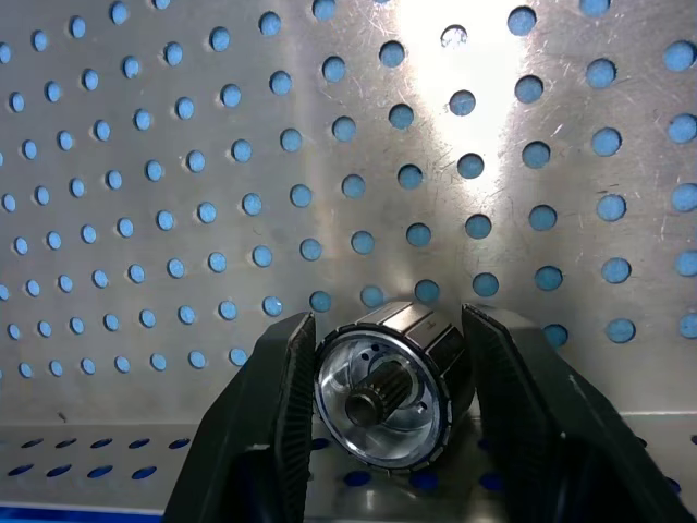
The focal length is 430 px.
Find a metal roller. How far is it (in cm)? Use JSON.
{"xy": [393, 376], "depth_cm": 10.1}
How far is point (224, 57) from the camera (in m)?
0.119
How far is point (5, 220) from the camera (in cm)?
15.5
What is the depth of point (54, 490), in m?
0.122
